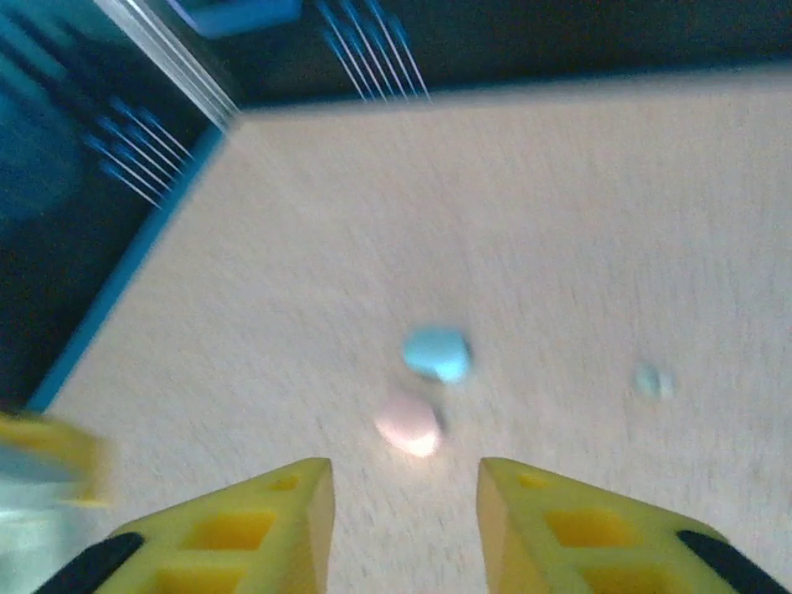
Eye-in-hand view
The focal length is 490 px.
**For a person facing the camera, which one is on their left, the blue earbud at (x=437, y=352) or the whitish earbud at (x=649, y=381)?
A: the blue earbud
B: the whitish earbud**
B: the whitish earbud

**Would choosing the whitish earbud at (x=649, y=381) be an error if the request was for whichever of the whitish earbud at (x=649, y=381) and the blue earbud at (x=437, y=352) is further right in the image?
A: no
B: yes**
A: no

